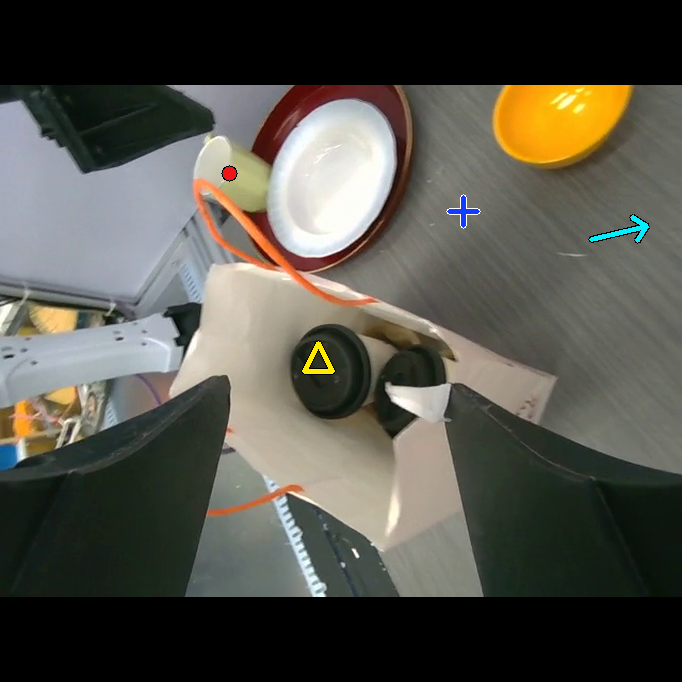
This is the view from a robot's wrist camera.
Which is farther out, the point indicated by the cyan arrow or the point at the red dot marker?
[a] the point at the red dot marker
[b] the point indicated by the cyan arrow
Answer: a
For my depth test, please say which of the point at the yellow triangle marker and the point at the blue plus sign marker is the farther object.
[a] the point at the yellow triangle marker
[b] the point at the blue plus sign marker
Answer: b
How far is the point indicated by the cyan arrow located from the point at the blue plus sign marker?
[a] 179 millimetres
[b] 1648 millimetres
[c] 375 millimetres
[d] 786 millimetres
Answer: a
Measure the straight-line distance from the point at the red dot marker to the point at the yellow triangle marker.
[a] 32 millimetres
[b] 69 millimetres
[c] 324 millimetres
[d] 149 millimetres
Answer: c
